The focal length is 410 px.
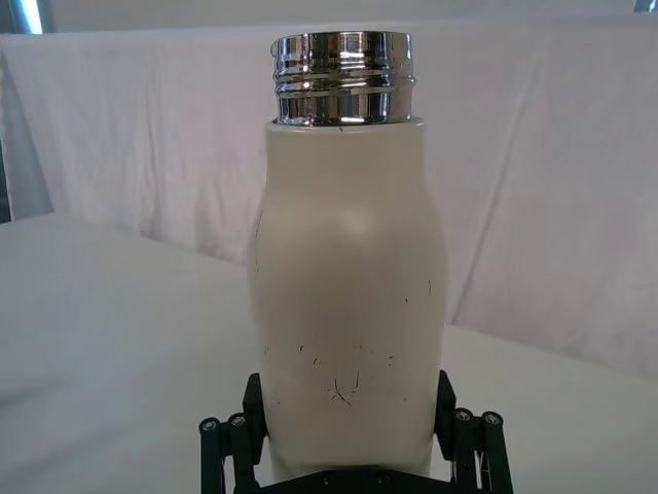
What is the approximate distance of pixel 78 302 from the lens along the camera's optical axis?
0.451m

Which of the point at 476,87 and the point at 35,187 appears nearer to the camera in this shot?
the point at 476,87

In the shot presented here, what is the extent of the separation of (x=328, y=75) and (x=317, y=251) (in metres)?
0.046

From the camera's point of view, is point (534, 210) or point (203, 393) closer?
point (203, 393)

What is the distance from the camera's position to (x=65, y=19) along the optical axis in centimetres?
102.5

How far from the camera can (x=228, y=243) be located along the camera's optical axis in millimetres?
644

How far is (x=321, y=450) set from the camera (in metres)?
0.140

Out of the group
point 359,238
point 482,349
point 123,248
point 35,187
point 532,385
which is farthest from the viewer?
point 35,187

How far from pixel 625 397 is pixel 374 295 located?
350 millimetres

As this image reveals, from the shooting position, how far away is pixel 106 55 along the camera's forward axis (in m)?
0.647

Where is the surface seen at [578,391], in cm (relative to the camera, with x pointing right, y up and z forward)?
(21.4, -12.0, 34.9)

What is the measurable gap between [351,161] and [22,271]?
580 mm

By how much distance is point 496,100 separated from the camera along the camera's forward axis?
1.320ft

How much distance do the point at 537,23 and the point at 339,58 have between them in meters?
0.365

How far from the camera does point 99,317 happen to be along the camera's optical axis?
16.64 inches

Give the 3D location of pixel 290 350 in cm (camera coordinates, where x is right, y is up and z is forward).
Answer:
(-1.3, -3.1, 12.8)

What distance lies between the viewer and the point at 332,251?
11.2cm

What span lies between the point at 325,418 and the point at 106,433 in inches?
8.84

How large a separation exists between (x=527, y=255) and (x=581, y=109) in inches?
5.90

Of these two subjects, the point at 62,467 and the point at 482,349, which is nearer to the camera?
the point at 62,467

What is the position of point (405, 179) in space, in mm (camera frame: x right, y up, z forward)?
(20, 21, 113)

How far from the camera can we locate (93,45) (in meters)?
0.654

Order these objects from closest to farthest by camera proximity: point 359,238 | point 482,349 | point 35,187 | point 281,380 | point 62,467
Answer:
1. point 359,238
2. point 281,380
3. point 62,467
4. point 482,349
5. point 35,187
